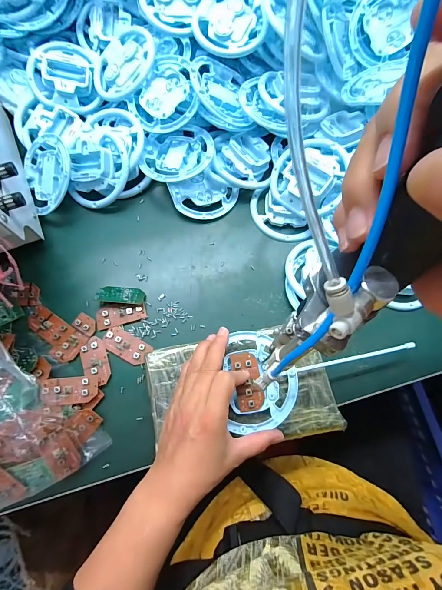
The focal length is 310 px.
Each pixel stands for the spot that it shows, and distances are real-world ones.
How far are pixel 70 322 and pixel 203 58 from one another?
0.392 metres

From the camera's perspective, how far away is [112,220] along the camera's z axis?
17.21 inches

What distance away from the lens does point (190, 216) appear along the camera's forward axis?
432 millimetres

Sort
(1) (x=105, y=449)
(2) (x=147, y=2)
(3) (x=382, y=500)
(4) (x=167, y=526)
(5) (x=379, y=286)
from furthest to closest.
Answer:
(2) (x=147, y=2), (3) (x=382, y=500), (1) (x=105, y=449), (4) (x=167, y=526), (5) (x=379, y=286)

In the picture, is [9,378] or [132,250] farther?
[132,250]

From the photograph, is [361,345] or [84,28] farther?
[84,28]

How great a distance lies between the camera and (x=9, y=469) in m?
0.323

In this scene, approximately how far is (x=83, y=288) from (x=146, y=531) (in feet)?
0.910

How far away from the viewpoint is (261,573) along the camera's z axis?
0.704ft

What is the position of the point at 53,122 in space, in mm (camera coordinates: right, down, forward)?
(-238, -244, 438)

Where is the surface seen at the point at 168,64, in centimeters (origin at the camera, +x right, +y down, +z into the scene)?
(-7.2, -31.5, 42.3)

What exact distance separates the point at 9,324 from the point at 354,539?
423mm

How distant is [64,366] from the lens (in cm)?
36.6

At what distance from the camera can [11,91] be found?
452mm

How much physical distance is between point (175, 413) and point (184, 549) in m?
0.201

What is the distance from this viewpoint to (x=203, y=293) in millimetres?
404

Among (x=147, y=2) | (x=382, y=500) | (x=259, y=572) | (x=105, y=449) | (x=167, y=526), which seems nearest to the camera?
(x=259, y=572)

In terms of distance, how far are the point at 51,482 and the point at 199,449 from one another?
0.176m

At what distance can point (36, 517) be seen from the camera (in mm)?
486

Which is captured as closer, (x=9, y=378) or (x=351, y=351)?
(x=9, y=378)

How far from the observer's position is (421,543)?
0.667 ft

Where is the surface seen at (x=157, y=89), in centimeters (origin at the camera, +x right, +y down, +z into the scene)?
(-8.7, -28.2, 42.5)

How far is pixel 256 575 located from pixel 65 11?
28.08 inches
